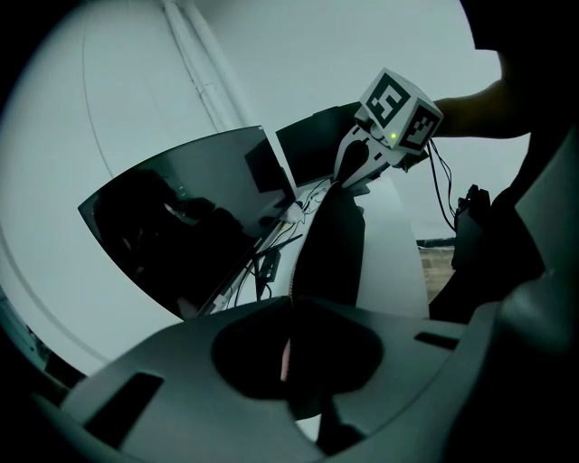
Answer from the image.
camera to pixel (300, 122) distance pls I'd say 56.2 cm.
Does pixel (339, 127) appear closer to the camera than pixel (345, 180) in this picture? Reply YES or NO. NO
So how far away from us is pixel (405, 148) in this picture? Roughly 11.9 cm.
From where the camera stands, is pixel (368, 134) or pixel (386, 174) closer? That's pixel (368, 134).
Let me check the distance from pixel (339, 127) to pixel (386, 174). About 48.8 cm.
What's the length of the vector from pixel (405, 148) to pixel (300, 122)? Approximately 62.7 cm.
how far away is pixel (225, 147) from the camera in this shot Looks like 35.0 cm.
